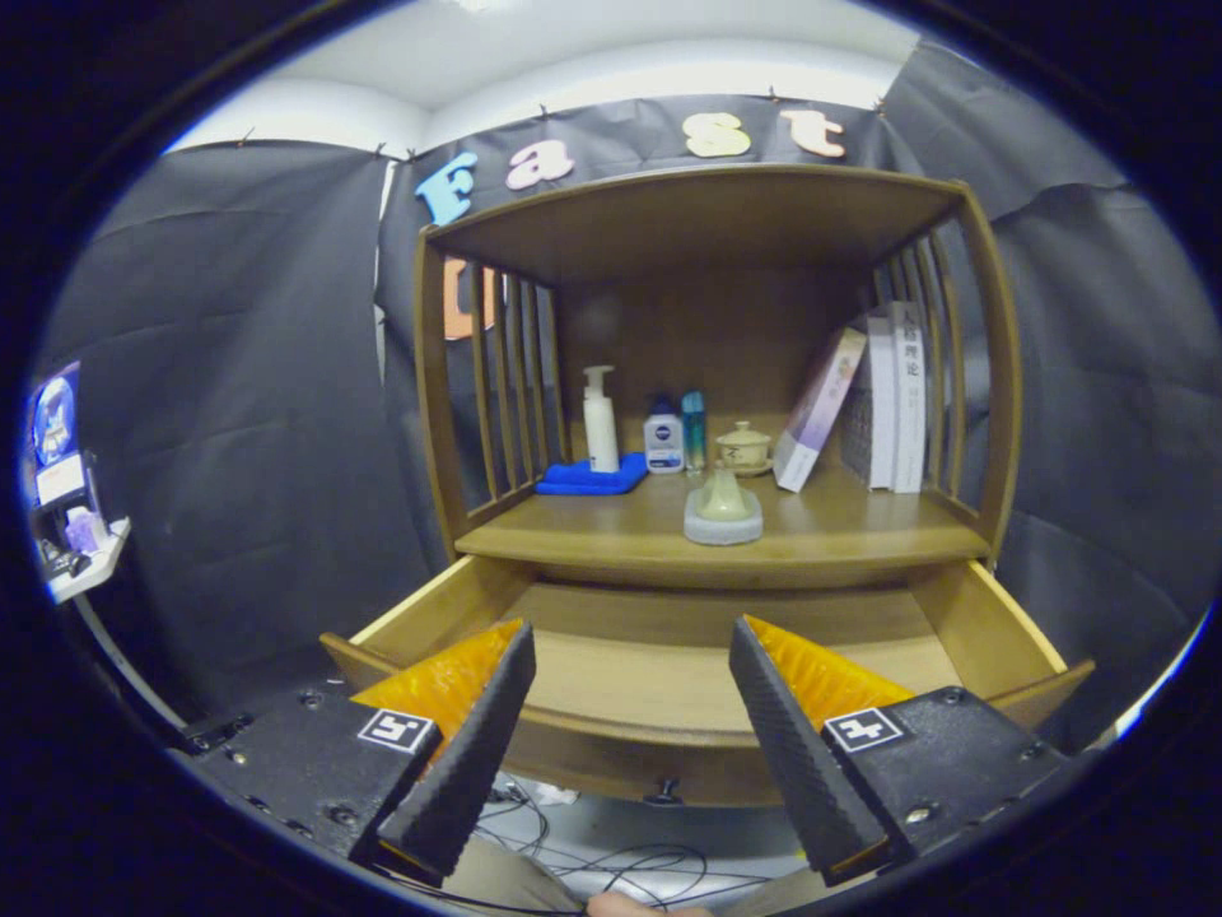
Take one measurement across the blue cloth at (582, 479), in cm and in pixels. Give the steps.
Real size: about 16.9 cm
Edge pixels: (535, 487), (647, 470)
Apparent size = sqrt((647 - 535)^2 + (487 - 470)^2) = 113 px
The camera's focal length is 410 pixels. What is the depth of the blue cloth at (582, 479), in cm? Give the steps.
Distance from the camera = focal length * real size / apparent size = 410 * 16.9 / 113 = 61.3 cm
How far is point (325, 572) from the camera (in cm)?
88.5
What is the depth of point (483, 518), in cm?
46.1
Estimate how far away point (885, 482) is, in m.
0.449
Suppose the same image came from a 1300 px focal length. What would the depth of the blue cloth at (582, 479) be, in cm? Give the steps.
Distance from the camera = focal length * real size / apparent size = 1300 * 16.9 / 113 = 194.4 cm
